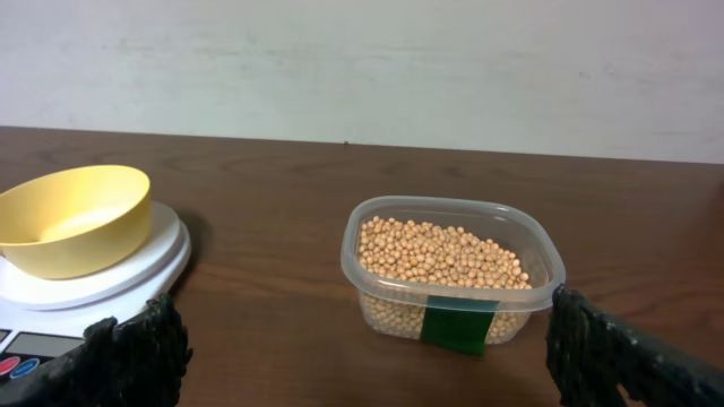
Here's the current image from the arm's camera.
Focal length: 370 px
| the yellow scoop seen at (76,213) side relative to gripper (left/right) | left |
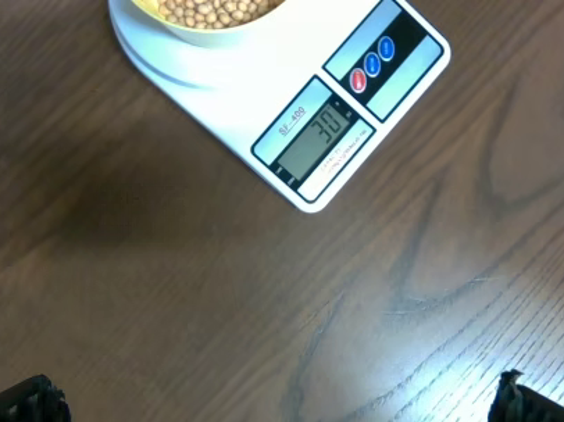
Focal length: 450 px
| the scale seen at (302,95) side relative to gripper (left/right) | right |
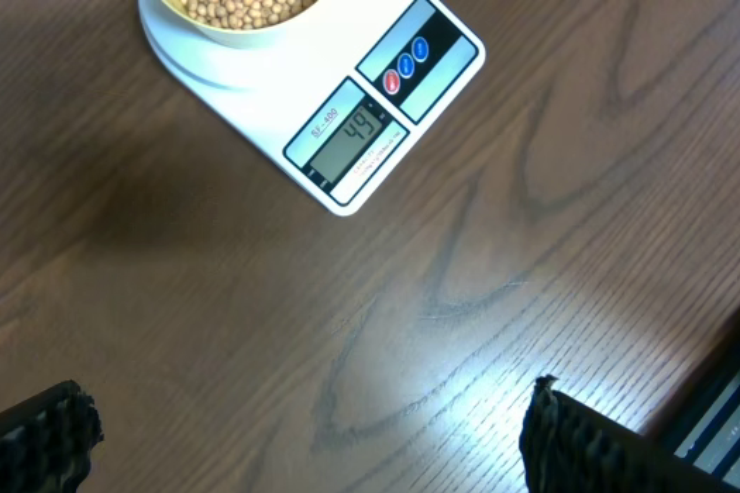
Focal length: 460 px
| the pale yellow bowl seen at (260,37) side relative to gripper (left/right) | left |
